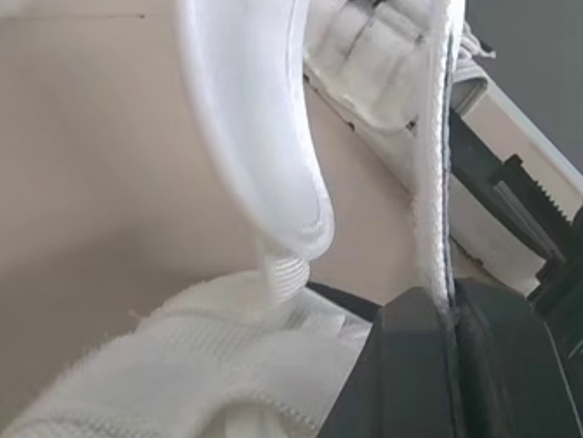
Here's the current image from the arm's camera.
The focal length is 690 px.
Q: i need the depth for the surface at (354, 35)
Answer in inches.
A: Its depth is about 14.0 inches.
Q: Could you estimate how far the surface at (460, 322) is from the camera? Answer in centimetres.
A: Looks like 7.8 centimetres.
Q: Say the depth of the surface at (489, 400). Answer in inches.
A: About 2.5 inches.
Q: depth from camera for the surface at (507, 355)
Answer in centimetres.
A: 6.7 centimetres from the camera.
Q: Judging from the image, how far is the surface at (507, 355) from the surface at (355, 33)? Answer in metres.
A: It comes to 0.306 metres.
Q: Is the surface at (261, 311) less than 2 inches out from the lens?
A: no
